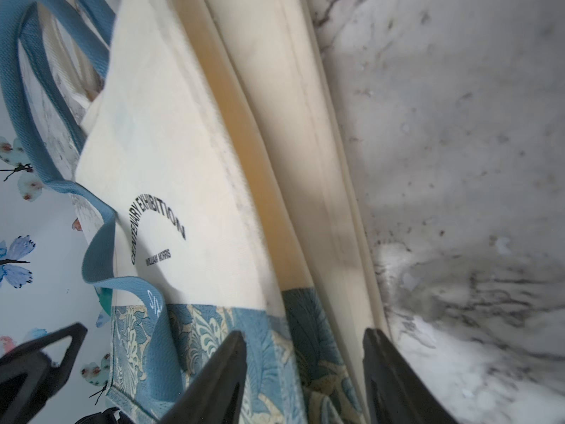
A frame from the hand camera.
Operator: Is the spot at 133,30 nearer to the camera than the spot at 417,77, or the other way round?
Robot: the spot at 417,77
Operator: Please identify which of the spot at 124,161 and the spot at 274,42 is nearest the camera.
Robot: the spot at 274,42
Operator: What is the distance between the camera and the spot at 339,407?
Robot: 9.9 cm
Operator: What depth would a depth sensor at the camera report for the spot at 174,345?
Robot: 18.9 cm
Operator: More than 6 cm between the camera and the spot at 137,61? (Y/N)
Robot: Y
